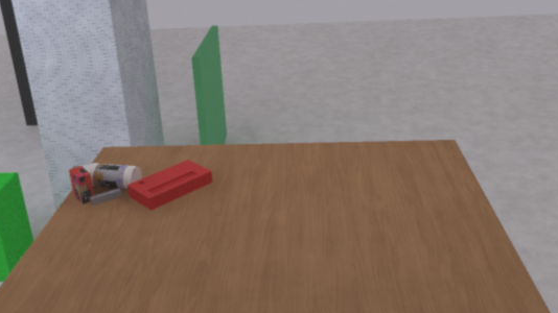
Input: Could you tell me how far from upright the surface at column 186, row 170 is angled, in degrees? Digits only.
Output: 86
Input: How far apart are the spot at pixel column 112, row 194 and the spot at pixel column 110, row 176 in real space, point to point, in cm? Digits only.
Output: 3.5
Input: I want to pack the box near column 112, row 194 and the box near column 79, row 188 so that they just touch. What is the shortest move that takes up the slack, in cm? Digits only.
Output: 0.7
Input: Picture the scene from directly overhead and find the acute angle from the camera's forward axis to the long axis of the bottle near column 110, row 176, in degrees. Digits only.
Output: 76
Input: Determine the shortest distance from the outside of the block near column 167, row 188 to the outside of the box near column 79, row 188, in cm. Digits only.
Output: 5.9
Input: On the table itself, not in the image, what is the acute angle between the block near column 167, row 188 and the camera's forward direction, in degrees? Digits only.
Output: 47
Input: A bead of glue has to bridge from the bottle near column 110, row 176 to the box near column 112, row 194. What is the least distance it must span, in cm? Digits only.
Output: 0.6
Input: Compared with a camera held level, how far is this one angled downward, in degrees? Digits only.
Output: 26
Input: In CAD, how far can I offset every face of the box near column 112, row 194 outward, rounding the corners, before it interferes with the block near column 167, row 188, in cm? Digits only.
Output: 1.3
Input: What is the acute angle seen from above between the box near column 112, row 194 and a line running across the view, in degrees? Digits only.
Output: 32
